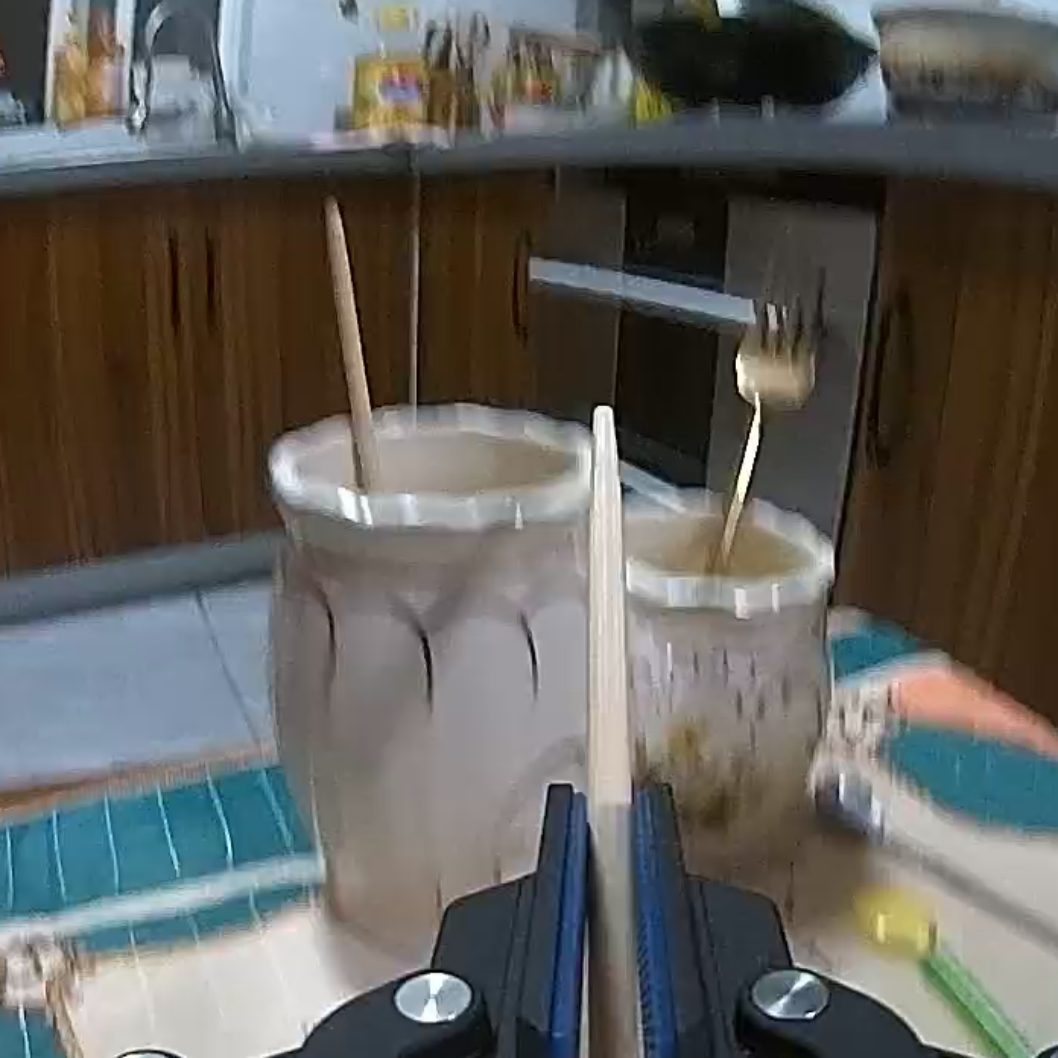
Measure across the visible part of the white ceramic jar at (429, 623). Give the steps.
Physical size ≈ 14.9 cm
Edges: (429, 408), (429, 944)
Size in pixels = 944 − 408 = 536 px
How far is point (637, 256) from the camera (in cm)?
101.8
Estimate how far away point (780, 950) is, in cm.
8.9
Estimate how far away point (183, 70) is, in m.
1.632
